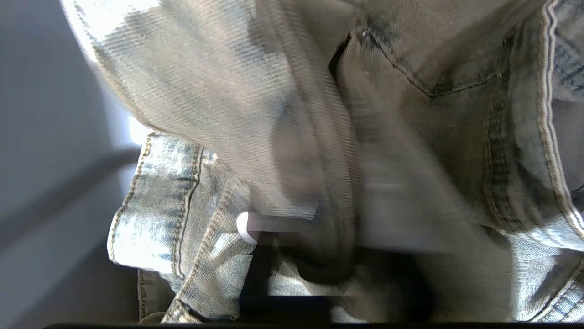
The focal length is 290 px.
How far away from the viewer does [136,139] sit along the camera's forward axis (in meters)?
0.21

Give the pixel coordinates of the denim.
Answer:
(191,91)

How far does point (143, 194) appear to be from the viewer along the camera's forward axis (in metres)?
0.14

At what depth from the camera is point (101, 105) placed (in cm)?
19.7

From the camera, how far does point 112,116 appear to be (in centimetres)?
19.9

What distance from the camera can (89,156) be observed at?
0.20 metres

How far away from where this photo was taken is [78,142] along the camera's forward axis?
200 millimetres

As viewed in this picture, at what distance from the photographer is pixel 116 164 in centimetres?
20.9

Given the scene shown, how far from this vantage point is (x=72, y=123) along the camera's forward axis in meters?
0.20
